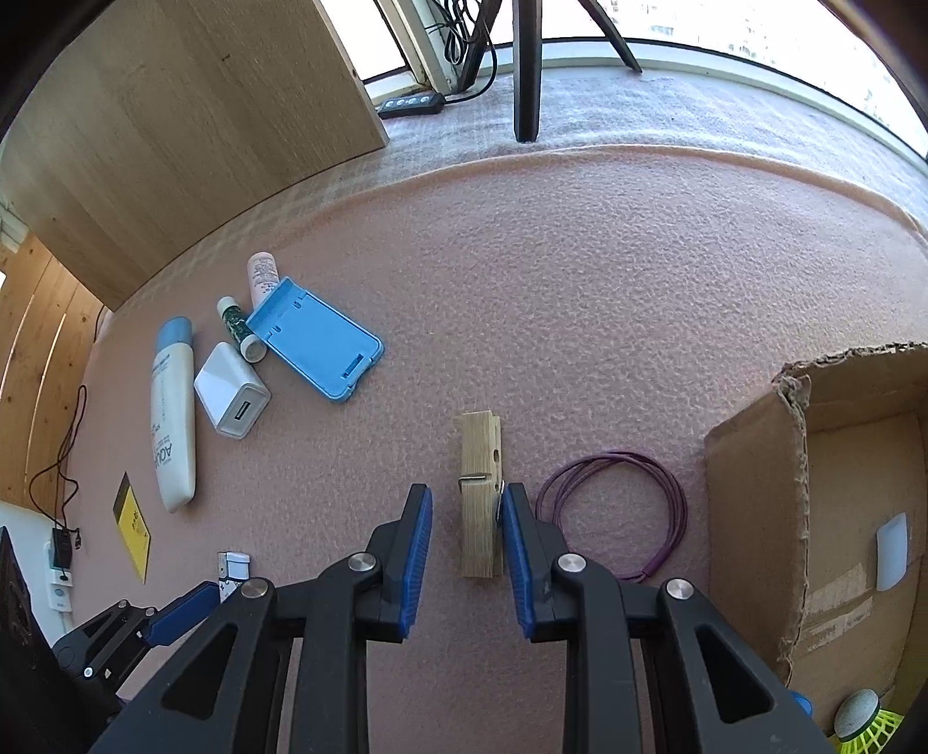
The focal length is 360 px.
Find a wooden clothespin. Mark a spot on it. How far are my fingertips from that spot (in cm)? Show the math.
Where the fingertips would meet: pixel (468, 501), depth ≈ 12.9 cm
Wooden clothespin: pixel (481, 449), depth ≈ 12.6 cm
Ahead = object depth - fingertip depth = 12.6 - 12.9 = -0.3 cm
Right of the fingertips ≈ 0.5 cm
Down from the fingertips ≈ -2.0 cm
Total distance = sqrt(ahead^2 + right^2 + down^2) = sqrt((-0.3)^2 + 0.5^2 + (-2.0)^2) = 2.1 cm
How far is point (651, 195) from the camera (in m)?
0.150
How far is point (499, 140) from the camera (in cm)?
19.6
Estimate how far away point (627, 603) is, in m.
0.065
